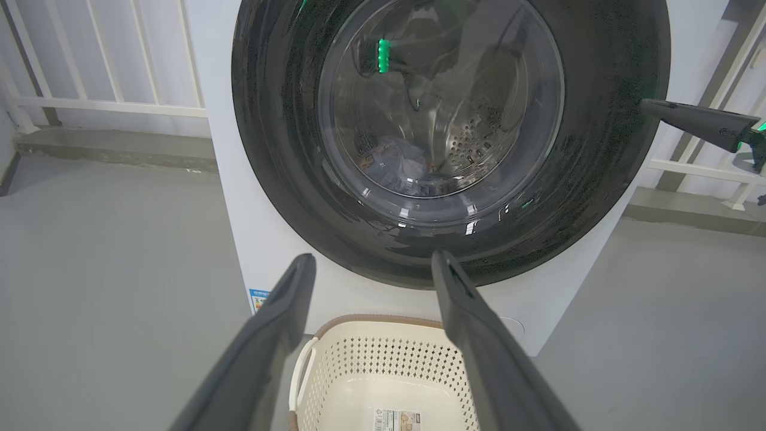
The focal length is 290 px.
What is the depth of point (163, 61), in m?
1.02
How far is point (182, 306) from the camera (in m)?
0.64
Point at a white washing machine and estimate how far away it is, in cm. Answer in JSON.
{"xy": [270, 252], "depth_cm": 46.9}
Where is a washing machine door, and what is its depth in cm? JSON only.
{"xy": [598, 149], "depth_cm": 31.0}
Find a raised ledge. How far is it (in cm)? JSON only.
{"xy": [114, 147], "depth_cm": 114.5}
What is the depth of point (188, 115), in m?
1.12
